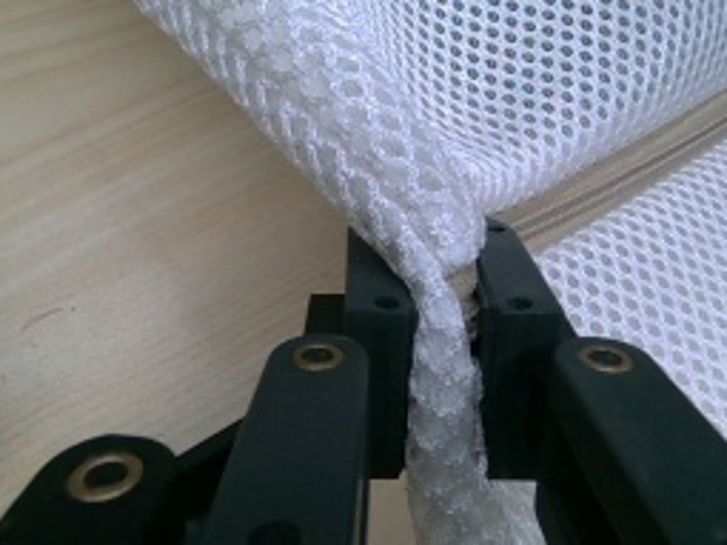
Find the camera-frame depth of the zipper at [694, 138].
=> 0.179 m.
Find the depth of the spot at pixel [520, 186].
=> 0.144 m.
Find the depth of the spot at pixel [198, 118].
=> 0.178 m.
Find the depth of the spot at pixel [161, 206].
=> 0.163 m.
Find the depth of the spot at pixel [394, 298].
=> 0.087 m.
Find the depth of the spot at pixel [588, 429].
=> 0.064 m.
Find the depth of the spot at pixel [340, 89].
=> 0.097 m.
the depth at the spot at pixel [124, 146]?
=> 0.169 m.
